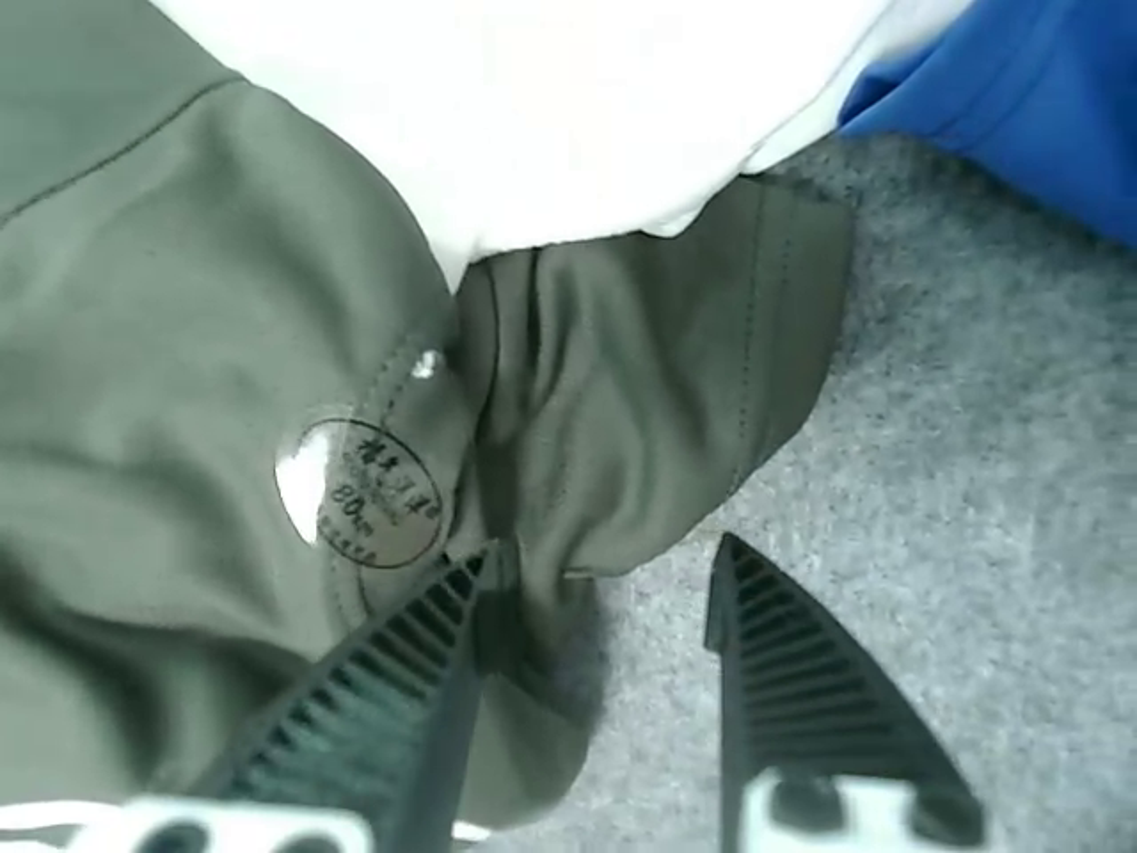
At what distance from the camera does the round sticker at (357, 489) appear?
0.140 m.

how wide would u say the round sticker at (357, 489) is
0.029 m.

